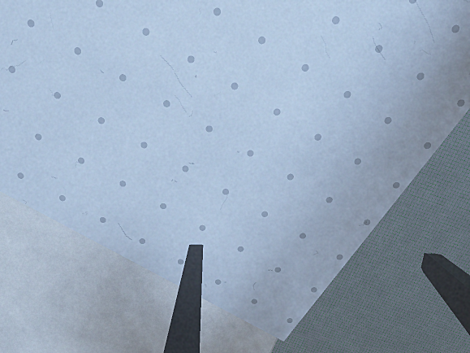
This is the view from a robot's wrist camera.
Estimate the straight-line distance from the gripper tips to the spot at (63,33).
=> 226 millimeters
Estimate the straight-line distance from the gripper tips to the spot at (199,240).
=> 198 millimeters
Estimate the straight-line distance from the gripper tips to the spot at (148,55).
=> 197 millimeters
